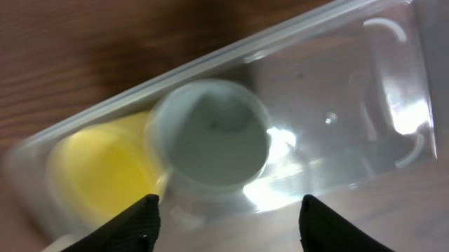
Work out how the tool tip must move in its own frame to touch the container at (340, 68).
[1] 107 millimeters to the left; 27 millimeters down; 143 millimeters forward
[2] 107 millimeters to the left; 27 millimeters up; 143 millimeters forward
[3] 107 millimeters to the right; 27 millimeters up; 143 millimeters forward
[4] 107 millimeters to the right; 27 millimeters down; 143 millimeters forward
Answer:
3
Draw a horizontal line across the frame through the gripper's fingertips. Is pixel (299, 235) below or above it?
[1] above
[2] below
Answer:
2
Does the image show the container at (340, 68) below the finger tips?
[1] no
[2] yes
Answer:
1
